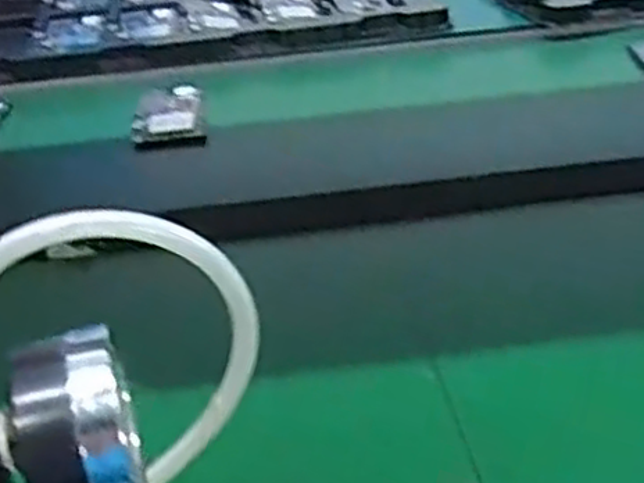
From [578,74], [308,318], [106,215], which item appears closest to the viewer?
[106,215]

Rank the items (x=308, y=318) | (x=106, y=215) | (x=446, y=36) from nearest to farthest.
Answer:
1. (x=106, y=215)
2. (x=308, y=318)
3. (x=446, y=36)

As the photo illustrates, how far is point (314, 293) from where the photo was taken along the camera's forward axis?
2.475 ft

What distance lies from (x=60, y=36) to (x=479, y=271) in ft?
1.82

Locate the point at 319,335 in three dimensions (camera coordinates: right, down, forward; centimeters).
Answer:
(-0.2, 7.5, 76.6)

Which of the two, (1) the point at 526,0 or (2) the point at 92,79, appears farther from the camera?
(1) the point at 526,0

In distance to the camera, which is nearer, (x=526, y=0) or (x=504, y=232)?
(x=504, y=232)

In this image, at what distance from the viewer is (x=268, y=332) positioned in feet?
2.46

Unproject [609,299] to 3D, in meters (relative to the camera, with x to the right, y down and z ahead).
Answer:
(0.236, 0.047, 0.783)

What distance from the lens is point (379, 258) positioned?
0.76 metres

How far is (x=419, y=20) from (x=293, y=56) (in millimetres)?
149

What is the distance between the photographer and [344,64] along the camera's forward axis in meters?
0.98

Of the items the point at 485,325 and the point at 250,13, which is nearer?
the point at 485,325

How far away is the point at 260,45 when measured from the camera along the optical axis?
101.2 centimetres

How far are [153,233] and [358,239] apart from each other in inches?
20.38

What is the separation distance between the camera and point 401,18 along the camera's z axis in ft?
3.42

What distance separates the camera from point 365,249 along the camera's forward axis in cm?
75.7

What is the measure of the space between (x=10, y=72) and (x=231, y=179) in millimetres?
286

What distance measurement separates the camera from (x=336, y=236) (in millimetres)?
745

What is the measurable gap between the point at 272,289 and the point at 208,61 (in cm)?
34.8

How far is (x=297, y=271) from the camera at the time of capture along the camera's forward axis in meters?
0.74

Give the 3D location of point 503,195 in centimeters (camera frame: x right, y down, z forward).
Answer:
(14.3, -3.7, 75.5)

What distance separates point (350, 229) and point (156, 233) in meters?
0.51
